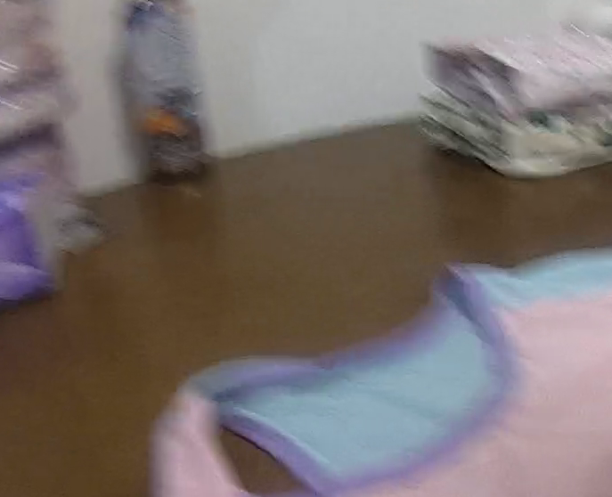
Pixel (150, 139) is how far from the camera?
613 millimeters
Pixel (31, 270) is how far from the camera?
423 millimeters
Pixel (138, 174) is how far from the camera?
672 millimeters
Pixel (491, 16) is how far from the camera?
756 millimeters
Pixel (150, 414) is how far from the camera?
297 millimeters
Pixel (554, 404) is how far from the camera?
260 millimeters
